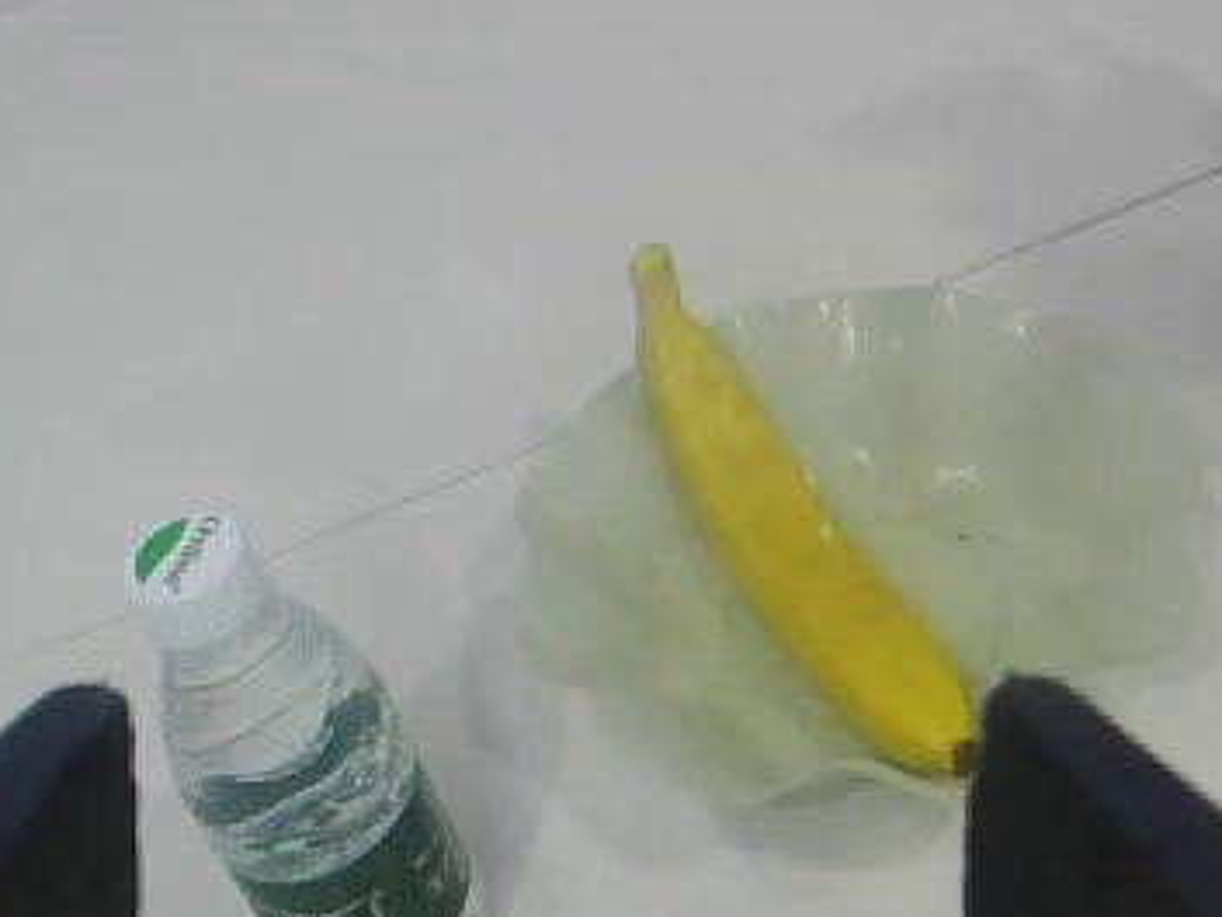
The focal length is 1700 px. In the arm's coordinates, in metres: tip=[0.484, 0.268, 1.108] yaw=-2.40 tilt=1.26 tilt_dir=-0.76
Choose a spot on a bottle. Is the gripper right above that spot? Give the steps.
Bottle: at (310, 793)
Spot straight below the gripper: below the image
Error right in the image ≈ -0.107 m
Error up in the image ≈ 0.191 m
Image right, in the arm's axes = (cos(yaw), sin(yaw)) = (cos(-2.40), sin(-2.40)) = (-0.737, -0.675)
Image up, in the arm's axes = (-sin(yaw), cos(yaw)) = (0.675, -0.737)
Move = error right × image right + error up × image up = -0.107 × (-0.737, -0.675) + 0.191 × (0.675, -0.737) = (0.208, -0.069) m
Target = tip + move = (0.484, 0.268) + (0.208, -0.069) = (0.692, 0.199) m
Distance to move = √(0.208² + (-0.069)²) = 0.219 m
Lined up (within 0.02 m)? 0.219 ≥ 0.02, so no
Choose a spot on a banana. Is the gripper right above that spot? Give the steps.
Banana: at (834, 616)
Spot straight below the gripper: below the image
Error right in the image ≈ 0.031 m
Error up in the image ≈ 0.284 m
Image right, in the arm's axes = (cos(yaw), sin(yaw)) = (cos(-2.40), sin(-2.40)) = (-0.737, -0.675)
Image up, in the arm's axes = (-sin(yaw), cos(yaw)) = (0.675, -0.737)
Move = error right × image right + error up × image up = 0.031 × (-0.737, -0.675) + 0.284 × (0.675, -0.737) = (0.169, -0.230) m
Target = tip + move = (0.484, 0.268) + (0.169, -0.230) = (0.653, 0.038) m
Distance to move = √(0.169² + (-0.230)²) = 0.285 m
Lined up (within 0.02 m)? 0.285 ≥ 0.02, so no
